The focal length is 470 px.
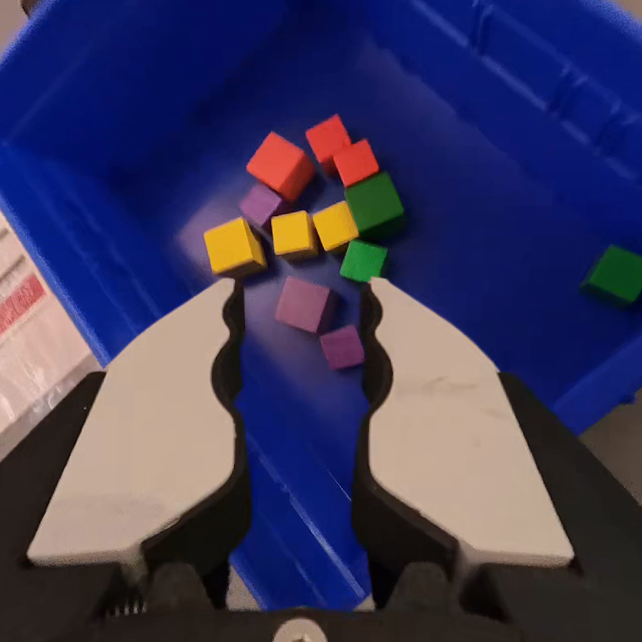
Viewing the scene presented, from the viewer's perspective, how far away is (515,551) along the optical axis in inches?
2.48

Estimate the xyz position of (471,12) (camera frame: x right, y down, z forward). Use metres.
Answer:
(0.062, -0.129, 0.199)

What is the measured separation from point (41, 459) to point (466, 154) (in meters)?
0.248

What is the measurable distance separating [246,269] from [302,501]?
12.9 centimetres

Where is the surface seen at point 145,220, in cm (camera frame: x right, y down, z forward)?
(-11.6, -6.7, 30.6)

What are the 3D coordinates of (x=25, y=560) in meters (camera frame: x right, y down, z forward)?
(-0.038, 0.031, 0.059)

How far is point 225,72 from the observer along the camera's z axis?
0.300 metres

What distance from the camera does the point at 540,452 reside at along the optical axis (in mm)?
77

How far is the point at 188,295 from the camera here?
0.288m

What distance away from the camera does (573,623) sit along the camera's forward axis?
5.6 centimetres

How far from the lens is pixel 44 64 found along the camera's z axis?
0.230m

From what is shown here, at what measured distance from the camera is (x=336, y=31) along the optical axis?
0.287m

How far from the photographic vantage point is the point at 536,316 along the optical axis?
0.790 feet

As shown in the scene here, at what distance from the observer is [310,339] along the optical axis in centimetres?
26.9
